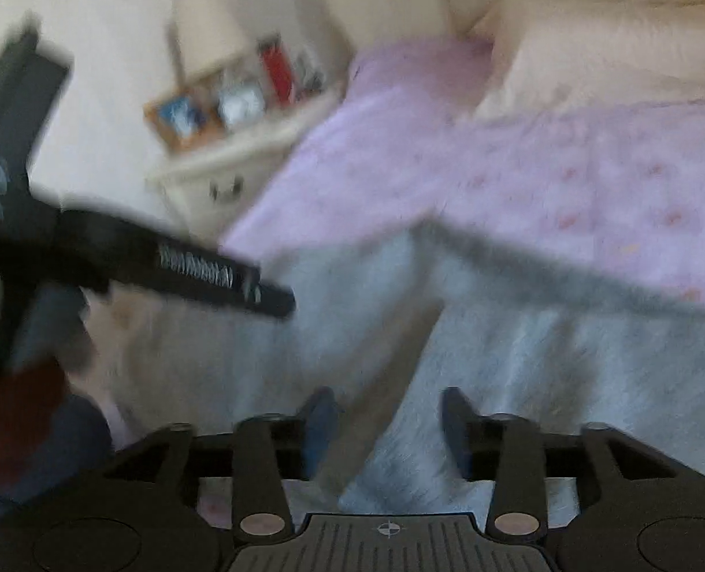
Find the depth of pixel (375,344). About 253 millimeters
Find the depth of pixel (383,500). About 177 millimeters
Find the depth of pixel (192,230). About 1137 millimeters
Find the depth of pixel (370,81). About 839 millimeters
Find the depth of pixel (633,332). About 187 millimeters
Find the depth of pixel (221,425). About 243 millimeters
